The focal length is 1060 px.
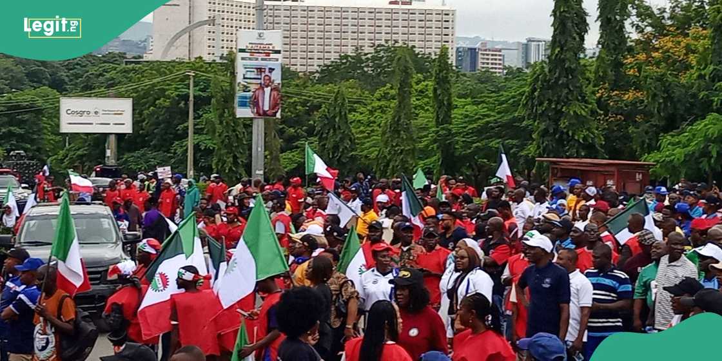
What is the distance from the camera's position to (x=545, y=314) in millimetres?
8414

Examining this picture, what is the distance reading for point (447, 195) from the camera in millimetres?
19578

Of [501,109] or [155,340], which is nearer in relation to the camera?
[155,340]

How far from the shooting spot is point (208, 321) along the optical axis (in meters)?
8.02

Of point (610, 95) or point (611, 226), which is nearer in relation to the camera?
point (611, 226)

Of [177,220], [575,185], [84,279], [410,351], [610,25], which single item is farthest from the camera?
[610,25]

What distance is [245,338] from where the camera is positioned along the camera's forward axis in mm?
7578

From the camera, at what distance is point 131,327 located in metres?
8.36

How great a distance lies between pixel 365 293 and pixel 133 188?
1405 cm

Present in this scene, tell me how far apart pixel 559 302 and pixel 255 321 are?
7.85ft

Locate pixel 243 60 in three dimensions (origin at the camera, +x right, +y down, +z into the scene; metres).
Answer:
(-3.11, -3.18, 28.17)

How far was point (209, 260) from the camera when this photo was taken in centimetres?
1259

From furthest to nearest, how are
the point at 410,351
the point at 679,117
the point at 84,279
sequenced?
1. the point at 679,117
2. the point at 84,279
3. the point at 410,351

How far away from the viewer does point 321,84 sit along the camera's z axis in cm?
6981

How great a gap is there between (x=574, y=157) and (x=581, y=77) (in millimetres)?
2662

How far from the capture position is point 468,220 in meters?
14.1

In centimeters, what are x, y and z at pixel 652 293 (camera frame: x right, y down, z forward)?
(249, 97, 907)

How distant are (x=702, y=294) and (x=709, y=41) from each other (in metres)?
26.2

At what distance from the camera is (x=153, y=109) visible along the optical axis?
59875 millimetres

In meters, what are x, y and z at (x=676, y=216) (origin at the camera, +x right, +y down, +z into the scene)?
(4.13, 0.47, 13.84)

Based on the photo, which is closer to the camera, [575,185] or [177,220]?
[575,185]

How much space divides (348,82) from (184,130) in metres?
14.0

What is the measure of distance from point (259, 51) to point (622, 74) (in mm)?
15935
